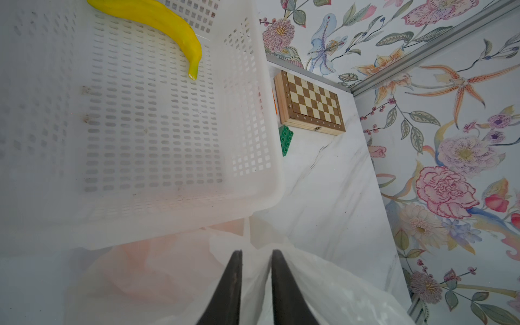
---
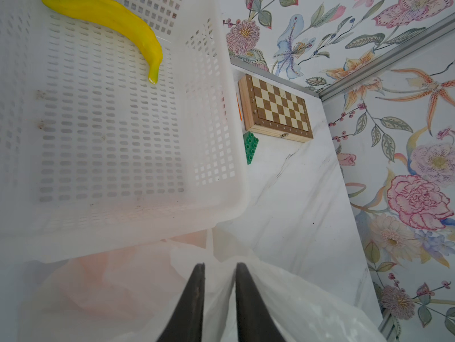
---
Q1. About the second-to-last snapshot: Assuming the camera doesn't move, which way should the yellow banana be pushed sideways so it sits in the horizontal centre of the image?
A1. right

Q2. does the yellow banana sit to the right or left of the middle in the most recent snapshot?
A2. left

